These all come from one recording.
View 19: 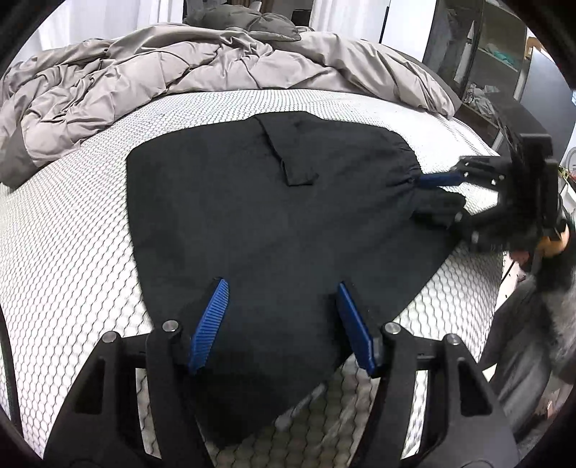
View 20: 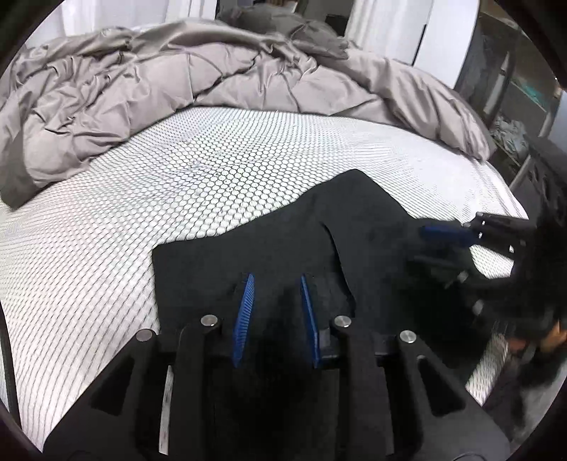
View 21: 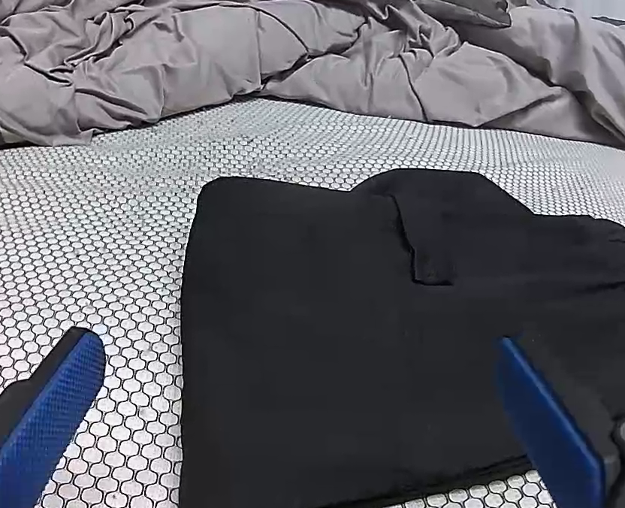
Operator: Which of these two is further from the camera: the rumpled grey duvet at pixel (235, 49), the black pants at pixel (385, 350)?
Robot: The rumpled grey duvet is more distant.
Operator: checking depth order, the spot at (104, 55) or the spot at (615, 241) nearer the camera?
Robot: The spot at (615, 241) is closer to the camera.
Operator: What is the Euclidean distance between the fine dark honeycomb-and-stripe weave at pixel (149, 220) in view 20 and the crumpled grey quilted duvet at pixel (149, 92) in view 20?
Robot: That's roughly 13.2 inches.
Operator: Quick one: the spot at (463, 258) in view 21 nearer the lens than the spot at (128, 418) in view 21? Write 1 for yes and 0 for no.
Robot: 0
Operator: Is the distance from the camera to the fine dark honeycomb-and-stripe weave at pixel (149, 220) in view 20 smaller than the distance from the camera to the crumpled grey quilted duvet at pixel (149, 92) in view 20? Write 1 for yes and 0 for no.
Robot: 1
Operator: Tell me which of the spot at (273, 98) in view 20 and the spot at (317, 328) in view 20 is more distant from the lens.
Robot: It's the spot at (273, 98) in view 20.
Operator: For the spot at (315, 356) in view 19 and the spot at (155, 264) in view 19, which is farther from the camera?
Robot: I think the spot at (155, 264) in view 19.
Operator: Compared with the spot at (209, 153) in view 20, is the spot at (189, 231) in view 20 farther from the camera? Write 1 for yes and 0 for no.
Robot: 0
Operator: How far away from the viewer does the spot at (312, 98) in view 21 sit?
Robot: Its depth is about 26.4 inches.
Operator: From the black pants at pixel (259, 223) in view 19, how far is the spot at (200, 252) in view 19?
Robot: About 2.0 inches apart.
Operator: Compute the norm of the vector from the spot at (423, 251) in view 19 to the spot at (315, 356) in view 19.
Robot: Approximately 5.3 inches.
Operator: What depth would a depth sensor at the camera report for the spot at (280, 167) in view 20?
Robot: The spot at (280, 167) in view 20 sits about 12.9 inches away.
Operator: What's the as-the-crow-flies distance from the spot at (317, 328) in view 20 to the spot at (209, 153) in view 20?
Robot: Around 12.8 inches.
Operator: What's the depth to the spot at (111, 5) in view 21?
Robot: The spot at (111, 5) in view 21 sits about 26.5 inches away.
